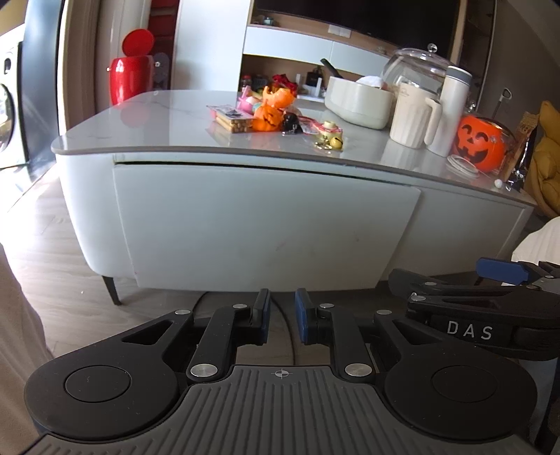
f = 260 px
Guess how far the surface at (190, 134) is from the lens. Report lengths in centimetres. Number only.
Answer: 32.4
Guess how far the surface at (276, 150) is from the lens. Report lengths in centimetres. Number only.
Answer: 31.3
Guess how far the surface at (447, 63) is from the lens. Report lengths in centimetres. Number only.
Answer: 45.4
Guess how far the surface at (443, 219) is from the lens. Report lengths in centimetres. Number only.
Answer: 42.4
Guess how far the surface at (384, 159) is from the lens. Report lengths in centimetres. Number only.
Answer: 36.8
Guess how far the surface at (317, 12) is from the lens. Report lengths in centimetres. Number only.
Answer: 131.4
